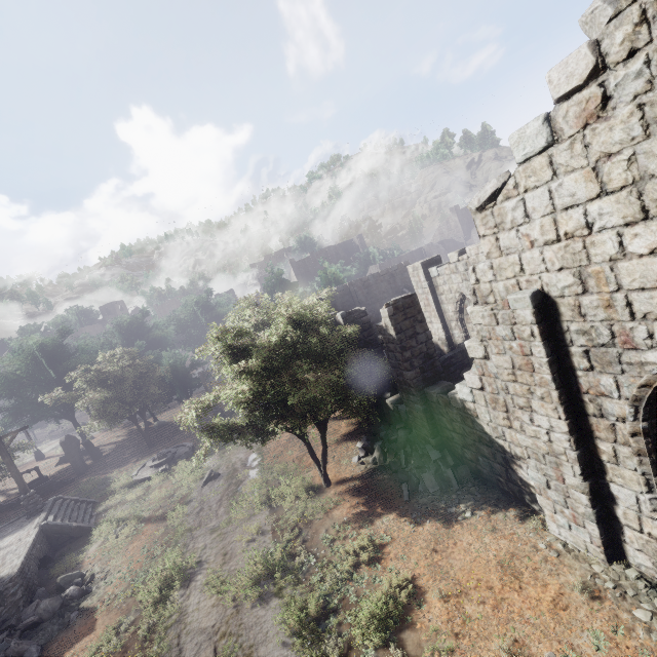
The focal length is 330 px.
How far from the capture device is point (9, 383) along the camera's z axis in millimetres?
32000

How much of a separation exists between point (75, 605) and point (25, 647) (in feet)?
5.21

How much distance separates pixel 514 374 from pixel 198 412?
9.97 metres

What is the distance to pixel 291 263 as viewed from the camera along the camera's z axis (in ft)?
244

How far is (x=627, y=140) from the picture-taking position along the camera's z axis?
4141mm

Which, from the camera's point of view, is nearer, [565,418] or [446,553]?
[565,418]

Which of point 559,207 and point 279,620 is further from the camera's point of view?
point 279,620

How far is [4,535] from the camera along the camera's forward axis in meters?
17.0

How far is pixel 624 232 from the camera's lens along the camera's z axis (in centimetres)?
456

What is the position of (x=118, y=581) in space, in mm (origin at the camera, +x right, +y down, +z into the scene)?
(-8063, 9719, 12617)

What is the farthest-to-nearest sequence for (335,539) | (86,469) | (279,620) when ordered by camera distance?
(86,469)
(335,539)
(279,620)

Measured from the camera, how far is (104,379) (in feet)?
87.1

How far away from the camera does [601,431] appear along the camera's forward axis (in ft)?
19.9

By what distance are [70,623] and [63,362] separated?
31.4 meters

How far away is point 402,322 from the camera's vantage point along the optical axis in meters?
11.2

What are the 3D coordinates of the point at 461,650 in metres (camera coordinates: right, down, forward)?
(2.55, 6.17, 6.30)

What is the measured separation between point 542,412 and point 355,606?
6.41m

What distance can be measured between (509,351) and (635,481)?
3.00m

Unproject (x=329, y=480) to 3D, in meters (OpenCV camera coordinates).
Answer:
(0.02, 6.19, 13.34)

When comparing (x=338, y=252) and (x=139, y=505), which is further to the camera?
(x=338, y=252)

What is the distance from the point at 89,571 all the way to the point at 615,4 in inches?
856

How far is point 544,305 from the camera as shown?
6062 millimetres

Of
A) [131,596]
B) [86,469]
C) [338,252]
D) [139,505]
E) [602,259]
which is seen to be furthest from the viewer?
[338,252]
